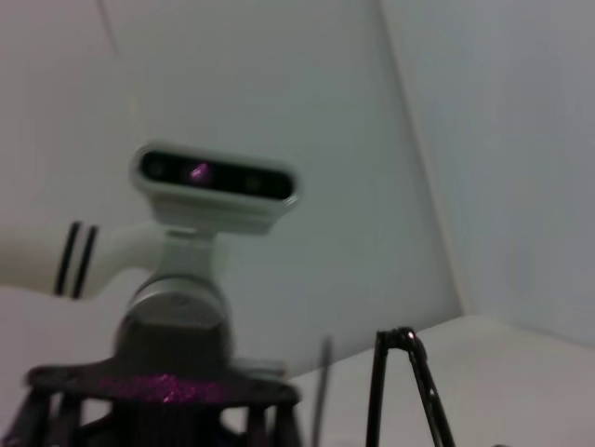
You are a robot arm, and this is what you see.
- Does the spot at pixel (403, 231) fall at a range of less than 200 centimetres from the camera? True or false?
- True
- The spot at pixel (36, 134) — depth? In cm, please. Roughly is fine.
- Estimated at 66 centimetres.
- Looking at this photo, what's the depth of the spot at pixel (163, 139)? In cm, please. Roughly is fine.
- About 69 centimetres from the camera.
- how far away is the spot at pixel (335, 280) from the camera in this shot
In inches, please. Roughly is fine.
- Looks like 30 inches.
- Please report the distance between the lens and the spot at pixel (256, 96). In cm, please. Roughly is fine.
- About 72 centimetres from the camera.
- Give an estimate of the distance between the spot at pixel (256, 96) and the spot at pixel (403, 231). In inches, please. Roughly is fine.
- About 11 inches, straight-line.
